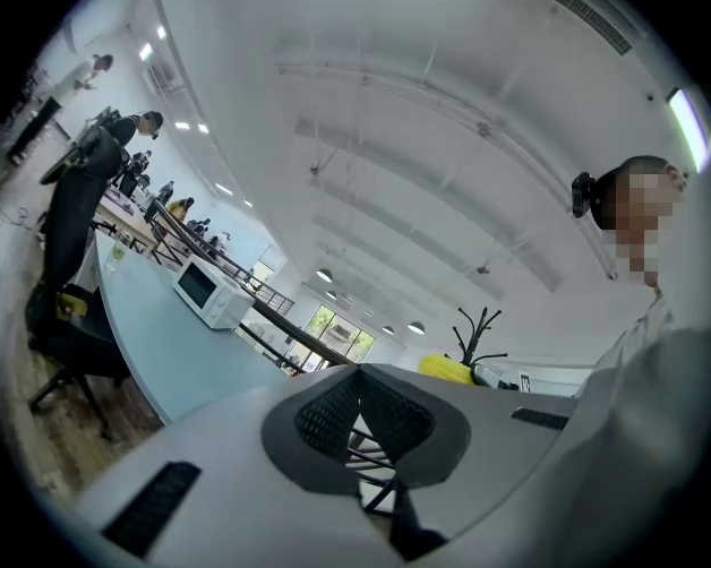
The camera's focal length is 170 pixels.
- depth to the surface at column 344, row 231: 495 cm.
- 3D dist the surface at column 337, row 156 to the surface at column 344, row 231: 233 cm.
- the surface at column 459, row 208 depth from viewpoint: 227 cm.
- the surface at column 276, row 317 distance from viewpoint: 114 cm.
